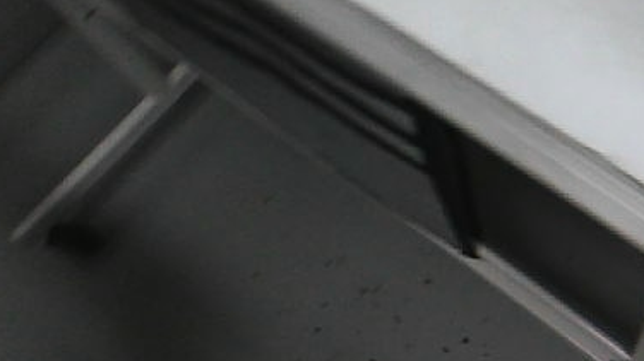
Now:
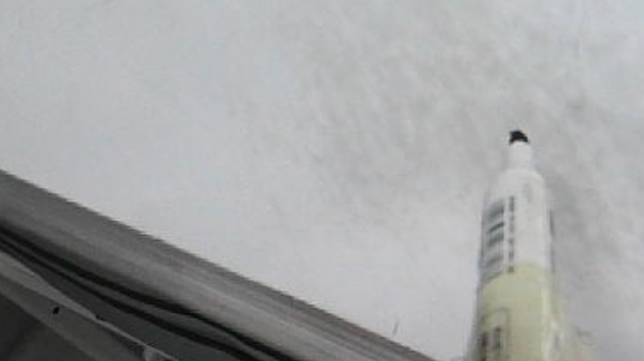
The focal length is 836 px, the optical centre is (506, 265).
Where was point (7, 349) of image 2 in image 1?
[34, 43]
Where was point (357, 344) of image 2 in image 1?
[430, 71]
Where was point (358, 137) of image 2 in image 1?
out of view
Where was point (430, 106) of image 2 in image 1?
out of view
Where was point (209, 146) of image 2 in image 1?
out of view
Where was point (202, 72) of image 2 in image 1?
out of view
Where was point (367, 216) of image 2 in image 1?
out of view
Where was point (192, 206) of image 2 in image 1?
out of view
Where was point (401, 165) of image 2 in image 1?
out of view
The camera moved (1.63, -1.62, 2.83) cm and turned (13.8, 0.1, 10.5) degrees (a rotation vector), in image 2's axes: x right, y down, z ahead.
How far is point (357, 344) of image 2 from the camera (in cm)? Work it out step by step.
In image 1: (430, 71)
Lens distortion: small
Without the rotation = (430, 71) rotated by (-13.8, -0.1, -10.5) degrees = (415, 291)
Shift in x = 415 − 357 = 58 px
Pixels from centre = 415 − 506 = -91 px
Depth = (focal length × move right − pixels from centre × move ahead) / shift = (836 × 1.63 − (-91) × 2.83) / 58 = (1362.68 − (-257.53)) / 58 = 1620.21 / 58 = 27.9 cm
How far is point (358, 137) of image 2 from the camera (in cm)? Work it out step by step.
In image 1: out of view, so can't triangulate
Estimated depth ≈ 25.0 cm
